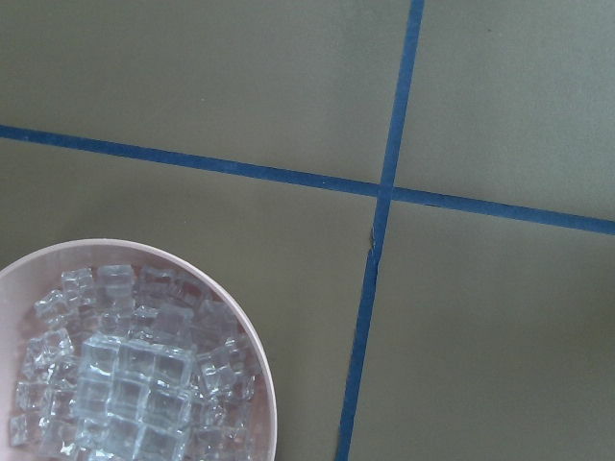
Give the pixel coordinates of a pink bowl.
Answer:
[251, 346]

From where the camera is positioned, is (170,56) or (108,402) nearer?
(108,402)

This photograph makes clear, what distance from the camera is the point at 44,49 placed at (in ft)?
1.186

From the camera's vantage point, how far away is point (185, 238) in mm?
347

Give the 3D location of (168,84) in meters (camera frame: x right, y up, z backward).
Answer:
(-0.111, 0.115, -0.353)

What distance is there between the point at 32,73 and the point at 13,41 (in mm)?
32

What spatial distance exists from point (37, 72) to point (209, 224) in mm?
191

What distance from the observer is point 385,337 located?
1.096ft

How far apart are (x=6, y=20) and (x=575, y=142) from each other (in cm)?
46.4

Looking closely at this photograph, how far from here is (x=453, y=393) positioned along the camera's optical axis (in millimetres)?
329

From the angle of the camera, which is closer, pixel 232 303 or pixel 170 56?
pixel 232 303

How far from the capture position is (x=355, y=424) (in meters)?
0.333

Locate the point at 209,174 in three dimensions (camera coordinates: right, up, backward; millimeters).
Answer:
(-77, 43, -348)

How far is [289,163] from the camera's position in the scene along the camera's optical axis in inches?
13.56

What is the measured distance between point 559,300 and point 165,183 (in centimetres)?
31.2

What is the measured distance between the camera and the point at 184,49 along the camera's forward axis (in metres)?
0.354

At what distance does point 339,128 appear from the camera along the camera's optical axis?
0.343m
